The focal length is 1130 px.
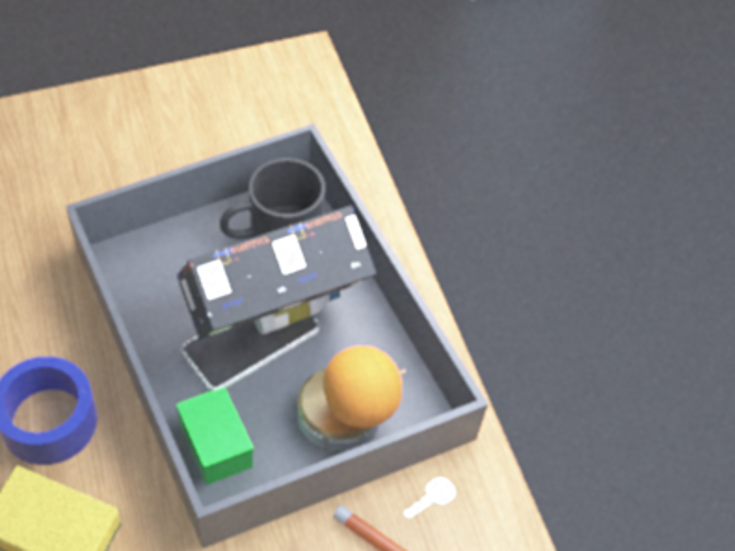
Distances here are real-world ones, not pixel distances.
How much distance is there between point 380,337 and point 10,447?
16.03 inches

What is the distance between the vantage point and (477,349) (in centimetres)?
206.0

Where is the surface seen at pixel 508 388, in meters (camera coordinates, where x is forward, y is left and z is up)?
(2.017, -0.244, -0.197)

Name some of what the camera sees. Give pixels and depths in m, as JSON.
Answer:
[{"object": "sponge", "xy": [51, 525], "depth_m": 1.036}, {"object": "phone", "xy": [242, 350], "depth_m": 1.192}]

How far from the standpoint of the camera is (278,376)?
3.891ft

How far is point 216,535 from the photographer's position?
1.060 m

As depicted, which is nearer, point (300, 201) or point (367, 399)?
point (367, 399)

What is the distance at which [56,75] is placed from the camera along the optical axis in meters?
2.392

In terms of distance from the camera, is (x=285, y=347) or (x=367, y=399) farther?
(x=285, y=347)

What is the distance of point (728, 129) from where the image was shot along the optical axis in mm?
2411

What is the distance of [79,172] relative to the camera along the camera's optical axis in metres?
1.335

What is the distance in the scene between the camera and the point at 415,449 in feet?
3.648

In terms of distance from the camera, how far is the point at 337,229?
111.0 centimetres

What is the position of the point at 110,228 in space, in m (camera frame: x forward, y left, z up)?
(1.263, 0.292, 0.055)

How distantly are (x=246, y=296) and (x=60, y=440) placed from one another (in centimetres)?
23.3

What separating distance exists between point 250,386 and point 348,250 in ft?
0.614

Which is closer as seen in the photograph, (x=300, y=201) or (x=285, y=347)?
(x=285, y=347)

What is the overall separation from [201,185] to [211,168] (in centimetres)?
2.6
